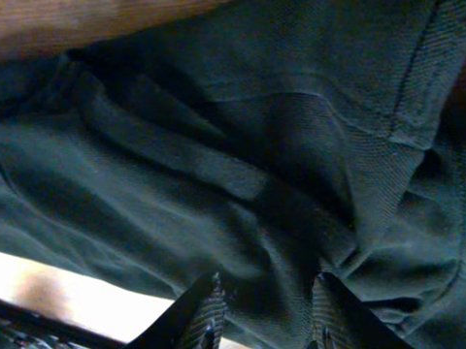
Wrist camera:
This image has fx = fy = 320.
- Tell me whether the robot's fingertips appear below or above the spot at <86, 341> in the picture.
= above
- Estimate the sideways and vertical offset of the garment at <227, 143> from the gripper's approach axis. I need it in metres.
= left 0.016, up 0.029
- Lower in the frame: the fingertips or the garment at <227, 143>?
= the fingertips
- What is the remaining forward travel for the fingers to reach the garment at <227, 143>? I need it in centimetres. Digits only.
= 4.8
